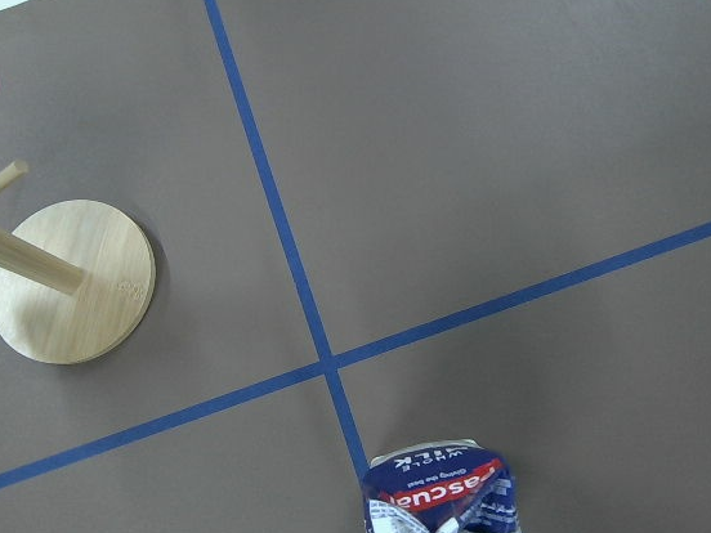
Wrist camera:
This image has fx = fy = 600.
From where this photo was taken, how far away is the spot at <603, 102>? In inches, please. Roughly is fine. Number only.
18
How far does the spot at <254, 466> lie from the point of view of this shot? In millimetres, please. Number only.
416
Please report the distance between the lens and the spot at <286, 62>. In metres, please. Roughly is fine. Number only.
0.50
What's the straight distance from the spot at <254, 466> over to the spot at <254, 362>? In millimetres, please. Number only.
72
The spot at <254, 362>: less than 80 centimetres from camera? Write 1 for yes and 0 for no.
1
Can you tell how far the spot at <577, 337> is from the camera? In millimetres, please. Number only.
421
